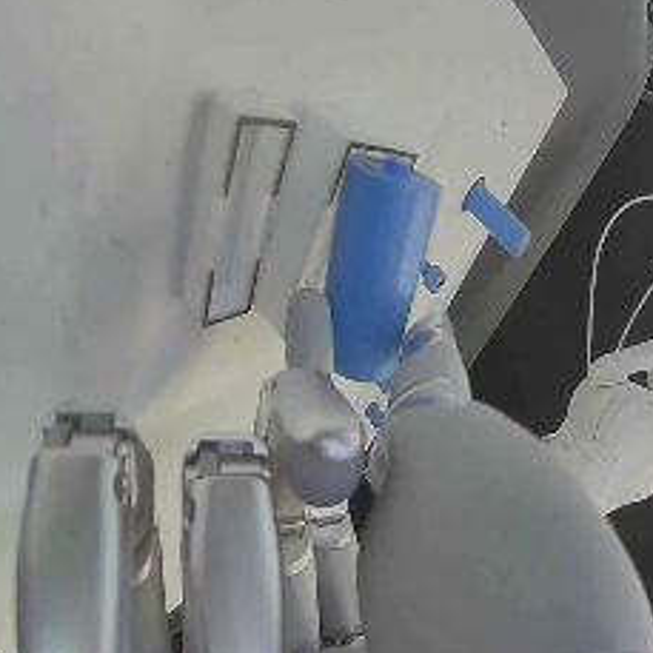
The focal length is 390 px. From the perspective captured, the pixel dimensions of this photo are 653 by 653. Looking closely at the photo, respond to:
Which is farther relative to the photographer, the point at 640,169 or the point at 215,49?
the point at 640,169

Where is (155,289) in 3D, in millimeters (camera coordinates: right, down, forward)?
(-53, -10, 115)

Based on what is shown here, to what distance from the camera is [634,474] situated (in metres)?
0.227

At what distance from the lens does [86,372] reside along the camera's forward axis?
0.110 meters

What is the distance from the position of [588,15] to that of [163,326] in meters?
0.299

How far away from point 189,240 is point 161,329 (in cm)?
2.8

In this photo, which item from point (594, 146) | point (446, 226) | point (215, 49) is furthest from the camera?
point (594, 146)

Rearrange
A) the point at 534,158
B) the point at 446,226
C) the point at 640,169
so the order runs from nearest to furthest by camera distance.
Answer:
the point at 446,226 < the point at 534,158 < the point at 640,169

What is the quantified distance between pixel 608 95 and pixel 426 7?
0.369 metres

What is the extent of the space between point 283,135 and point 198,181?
0.026m

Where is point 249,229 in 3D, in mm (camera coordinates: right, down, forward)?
(-23, -23, 115)

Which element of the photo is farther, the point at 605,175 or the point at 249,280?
the point at 605,175

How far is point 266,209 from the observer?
0.375 feet

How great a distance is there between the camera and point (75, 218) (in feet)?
0.277

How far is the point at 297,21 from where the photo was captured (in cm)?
9.7

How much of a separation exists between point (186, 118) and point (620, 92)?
20.13 inches

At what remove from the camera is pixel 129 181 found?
9.1 centimetres

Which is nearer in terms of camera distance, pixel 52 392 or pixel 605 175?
pixel 52 392

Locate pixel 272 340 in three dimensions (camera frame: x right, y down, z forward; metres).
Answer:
(-0.025, 0.005, 0.179)

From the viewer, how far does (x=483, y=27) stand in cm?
14.6

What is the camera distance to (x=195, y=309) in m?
0.123

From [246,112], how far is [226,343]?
0.273ft

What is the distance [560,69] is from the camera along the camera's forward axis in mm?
222
